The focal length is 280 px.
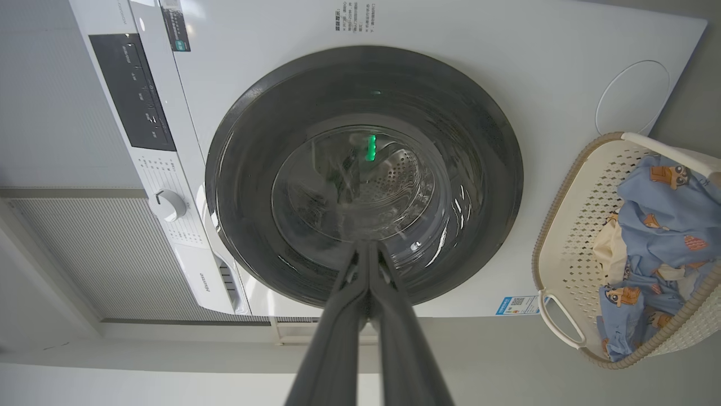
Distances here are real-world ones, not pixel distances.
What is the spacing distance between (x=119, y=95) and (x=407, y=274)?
20.40 inches

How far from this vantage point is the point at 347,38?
32.0 centimetres

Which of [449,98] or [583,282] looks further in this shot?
[583,282]

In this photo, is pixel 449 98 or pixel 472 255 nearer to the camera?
pixel 449 98

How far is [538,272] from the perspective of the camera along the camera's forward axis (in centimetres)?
48.3

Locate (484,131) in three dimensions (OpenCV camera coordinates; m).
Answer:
(0.157, -0.091, 0.346)

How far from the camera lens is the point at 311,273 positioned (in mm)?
517

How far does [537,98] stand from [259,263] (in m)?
0.488

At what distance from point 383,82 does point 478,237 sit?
0.293 metres

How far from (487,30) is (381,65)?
0.140 meters

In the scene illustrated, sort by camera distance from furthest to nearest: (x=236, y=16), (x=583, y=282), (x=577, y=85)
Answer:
(x=583, y=282) → (x=577, y=85) → (x=236, y=16)

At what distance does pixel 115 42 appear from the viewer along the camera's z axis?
1.041 feet

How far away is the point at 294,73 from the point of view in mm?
297

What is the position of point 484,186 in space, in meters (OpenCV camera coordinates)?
(0.181, -0.024, 0.400)

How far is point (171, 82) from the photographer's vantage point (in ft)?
1.123

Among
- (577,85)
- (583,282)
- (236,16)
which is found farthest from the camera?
(583,282)

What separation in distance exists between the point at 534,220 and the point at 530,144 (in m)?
0.148

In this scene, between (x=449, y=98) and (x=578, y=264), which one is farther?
(x=578, y=264)

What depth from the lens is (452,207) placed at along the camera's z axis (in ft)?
1.477

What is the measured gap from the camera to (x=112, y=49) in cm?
32.2

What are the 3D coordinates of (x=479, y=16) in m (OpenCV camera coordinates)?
(0.138, -0.215, 0.310)

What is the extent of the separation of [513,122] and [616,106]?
0.144m

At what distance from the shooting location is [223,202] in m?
0.401
